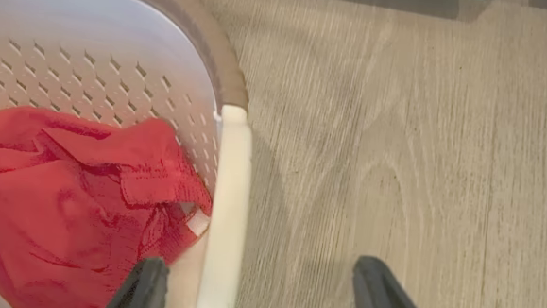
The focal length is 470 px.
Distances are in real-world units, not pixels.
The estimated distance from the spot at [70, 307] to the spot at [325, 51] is 238 mm.
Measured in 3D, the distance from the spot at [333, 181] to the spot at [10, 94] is 196 mm.
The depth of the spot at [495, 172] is 313 mm.
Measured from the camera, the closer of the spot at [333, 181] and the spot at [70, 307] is the spot at [70, 307].
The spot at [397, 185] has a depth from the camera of 307 mm.
